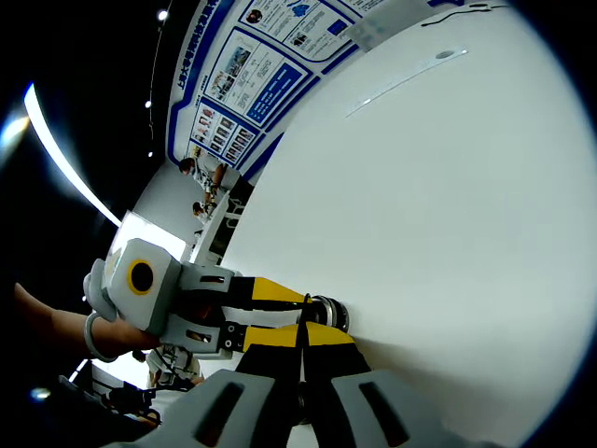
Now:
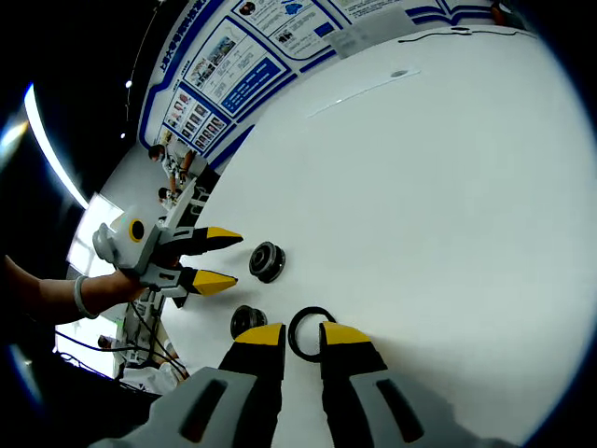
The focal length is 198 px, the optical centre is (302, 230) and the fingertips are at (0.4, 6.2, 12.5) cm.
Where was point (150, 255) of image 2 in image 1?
[167, 307]
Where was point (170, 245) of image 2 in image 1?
[197, 293]
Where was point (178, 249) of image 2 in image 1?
[211, 299]
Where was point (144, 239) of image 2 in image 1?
[154, 288]
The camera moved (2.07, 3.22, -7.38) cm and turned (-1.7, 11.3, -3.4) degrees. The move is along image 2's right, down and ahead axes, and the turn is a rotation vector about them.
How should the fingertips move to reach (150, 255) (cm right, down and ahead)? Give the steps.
Match in image 1: (167, 307)
Lens distortion: large, but it has little effect on this depth
Without the rotation = (167, 307) rotated by (1.7, -11.3, 3.4) degrees = (97, 303)
Disparity in x = 97 - 150 = -53 px
Pixels from centre = 97 - 302 = -205 px
Depth = (focal length × move right - pixels from centre × move ahead) / disparity = (198 × 2.07 - (-205) × (-7.38)) / (-53) = (409.86 - 1512.9) / (-53) = -1103.04 / (-53) = 20.8 cm
Right of the camera ≈ -20.4 cm
Down from the camera ≈ 3.3 cm
Offset = (right, down, depth) - fingertips = (-20.4, 3.3, 20.8) - (0.4, 6.2, 12.5) = (-20.8, -2.9, 8.3) cm
Is that point where the fingertips would close? no
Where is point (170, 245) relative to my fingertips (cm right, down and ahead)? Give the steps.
Match in image 1: (197, 293)
Lens distortion: too large to triangulate
Depth ≈ 22.2 cm
Right of the camera ≈ -17.7 cm
Down from the camera ≈ 2.0 cm
Offset = (right, down, depth) - fingertips = (-17.7, 2.0, 22.2) - (0.4, 6.2, 12.5) = (-18.1, -4.2, 9.7) cm
Is that point where the fingertips would close? no
